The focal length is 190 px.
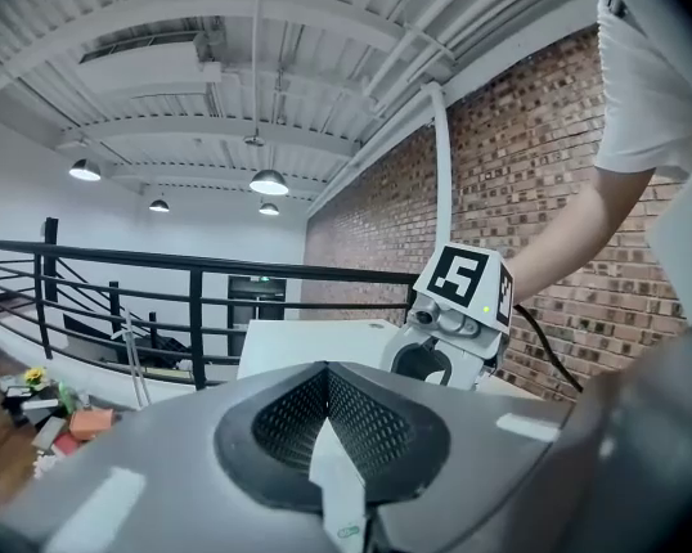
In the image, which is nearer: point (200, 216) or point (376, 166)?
point (376, 166)

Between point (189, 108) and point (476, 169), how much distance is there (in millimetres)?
3465

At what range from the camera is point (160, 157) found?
8.727 feet

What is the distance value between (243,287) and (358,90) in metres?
6.074

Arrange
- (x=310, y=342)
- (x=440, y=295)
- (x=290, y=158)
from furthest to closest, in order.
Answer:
(x=290, y=158) > (x=310, y=342) > (x=440, y=295)

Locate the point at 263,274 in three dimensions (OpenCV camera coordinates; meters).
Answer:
(-0.463, -0.009, 1.025)

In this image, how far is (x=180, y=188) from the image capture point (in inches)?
155.84

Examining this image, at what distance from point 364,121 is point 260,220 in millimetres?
3926

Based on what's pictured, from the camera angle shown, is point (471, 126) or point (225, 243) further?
point (225, 243)

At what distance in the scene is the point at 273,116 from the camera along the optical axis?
213.0cm

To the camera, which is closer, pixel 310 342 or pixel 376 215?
pixel 310 342

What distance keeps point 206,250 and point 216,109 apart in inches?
151.49

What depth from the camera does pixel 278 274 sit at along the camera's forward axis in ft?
3.455

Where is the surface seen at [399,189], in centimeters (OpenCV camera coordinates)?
(56.6, -89.5, 189.2)

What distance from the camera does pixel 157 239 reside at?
3.896 meters

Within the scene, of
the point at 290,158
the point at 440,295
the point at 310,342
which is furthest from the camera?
the point at 290,158

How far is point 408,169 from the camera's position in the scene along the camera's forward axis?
174.8 centimetres

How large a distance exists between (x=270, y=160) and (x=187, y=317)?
4727 millimetres

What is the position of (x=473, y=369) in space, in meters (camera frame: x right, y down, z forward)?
(0.116, 0.084, 0.151)

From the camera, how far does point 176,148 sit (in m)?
2.507

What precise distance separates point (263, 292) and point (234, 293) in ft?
3.146

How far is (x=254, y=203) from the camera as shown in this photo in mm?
4900

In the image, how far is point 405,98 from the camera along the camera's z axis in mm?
1544
